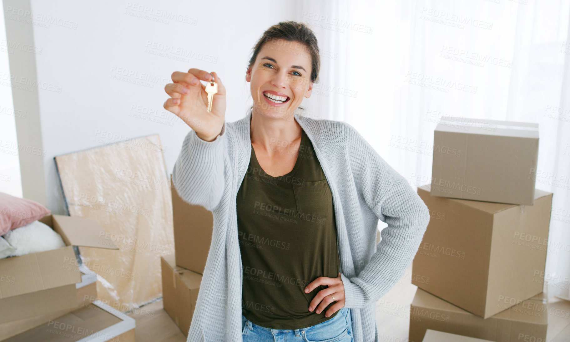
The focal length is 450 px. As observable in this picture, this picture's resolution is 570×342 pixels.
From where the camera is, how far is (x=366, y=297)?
127 cm

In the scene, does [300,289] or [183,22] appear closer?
[300,289]

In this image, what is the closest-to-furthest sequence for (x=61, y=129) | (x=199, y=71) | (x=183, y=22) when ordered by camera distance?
(x=199, y=71) → (x=61, y=129) → (x=183, y=22)

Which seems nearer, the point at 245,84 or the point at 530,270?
the point at 530,270

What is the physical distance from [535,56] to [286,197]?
198 centimetres

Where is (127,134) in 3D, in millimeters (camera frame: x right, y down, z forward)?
(-904, -212, 2598)

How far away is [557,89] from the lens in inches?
93.7

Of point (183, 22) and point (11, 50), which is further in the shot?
point (183, 22)

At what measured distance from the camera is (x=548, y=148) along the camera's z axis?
2.46 metres

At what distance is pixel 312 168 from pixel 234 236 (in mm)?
265

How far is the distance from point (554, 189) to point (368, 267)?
5.58ft

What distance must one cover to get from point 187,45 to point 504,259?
6.95ft

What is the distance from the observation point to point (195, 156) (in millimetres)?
994

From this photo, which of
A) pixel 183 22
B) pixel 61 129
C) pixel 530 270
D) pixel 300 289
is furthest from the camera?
pixel 183 22

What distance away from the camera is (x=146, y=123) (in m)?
2.69

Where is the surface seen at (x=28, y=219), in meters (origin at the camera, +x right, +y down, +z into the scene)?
(-1.03, 0.19, 1.82)

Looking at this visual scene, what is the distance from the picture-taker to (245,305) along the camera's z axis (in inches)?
46.8

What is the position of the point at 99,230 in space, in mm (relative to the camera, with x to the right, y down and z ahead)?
(-804, 258, 1968)

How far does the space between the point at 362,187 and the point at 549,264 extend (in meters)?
1.92

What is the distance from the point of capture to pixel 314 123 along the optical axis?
50.8 inches

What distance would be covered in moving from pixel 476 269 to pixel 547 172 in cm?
106

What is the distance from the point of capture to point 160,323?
7.86 ft

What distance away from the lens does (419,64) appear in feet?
9.50
